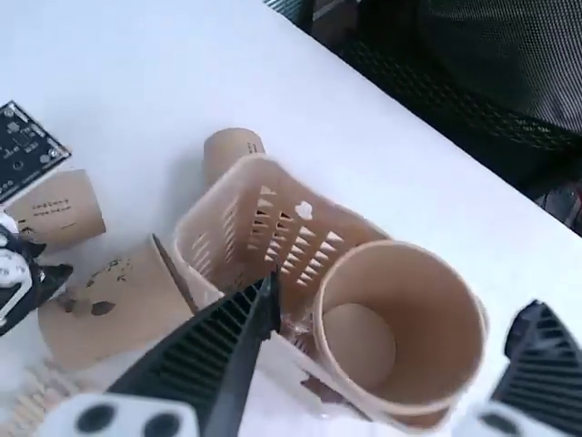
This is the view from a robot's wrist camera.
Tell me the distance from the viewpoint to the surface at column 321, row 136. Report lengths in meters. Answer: The surface at column 321, row 136 lies at roughly 0.401 m from the camera.
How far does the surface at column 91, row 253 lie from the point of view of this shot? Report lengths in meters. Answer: The distance from the camera to the surface at column 91, row 253 is 0.320 m.
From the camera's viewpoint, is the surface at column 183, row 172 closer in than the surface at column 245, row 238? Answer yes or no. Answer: No
